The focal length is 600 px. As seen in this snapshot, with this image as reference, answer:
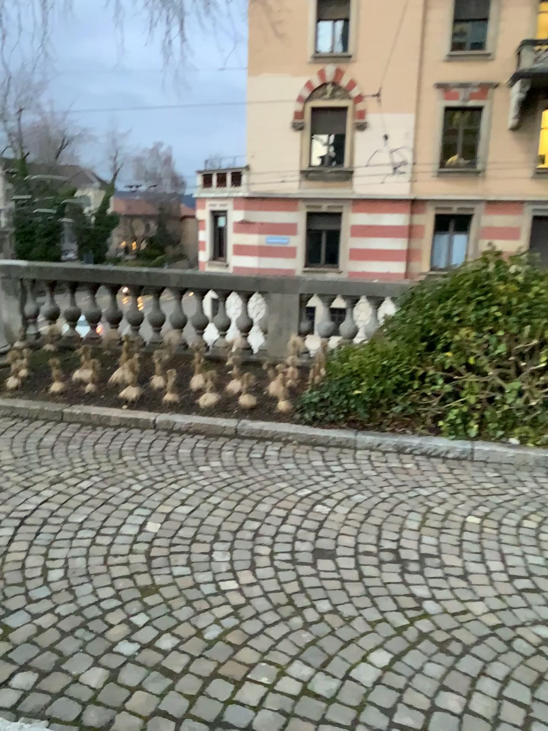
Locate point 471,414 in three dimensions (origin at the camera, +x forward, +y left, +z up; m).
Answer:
(4.69, -1.54, -0.44)

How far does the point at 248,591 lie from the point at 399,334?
2.73 metres

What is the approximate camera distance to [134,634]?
2.40 meters

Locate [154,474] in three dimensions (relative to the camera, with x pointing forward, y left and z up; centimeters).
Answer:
(397, 78, -77)

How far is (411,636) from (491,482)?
72.2 inches

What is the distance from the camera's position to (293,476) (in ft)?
13.2

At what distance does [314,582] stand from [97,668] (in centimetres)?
103

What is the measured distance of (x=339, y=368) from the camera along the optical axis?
4.91 m

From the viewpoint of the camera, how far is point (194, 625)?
2467mm

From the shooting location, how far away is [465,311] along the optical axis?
468 centimetres

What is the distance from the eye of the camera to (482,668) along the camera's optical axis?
7.53 feet

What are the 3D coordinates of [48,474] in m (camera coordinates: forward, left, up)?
(3.91, 1.45, -0.75)

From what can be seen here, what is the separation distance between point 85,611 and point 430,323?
10.9 feet

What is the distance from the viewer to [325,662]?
7.50ft

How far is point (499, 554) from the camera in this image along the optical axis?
3.12 m

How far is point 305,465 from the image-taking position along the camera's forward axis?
13.8ft

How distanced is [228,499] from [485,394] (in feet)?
7.33

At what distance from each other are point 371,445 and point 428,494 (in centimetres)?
87
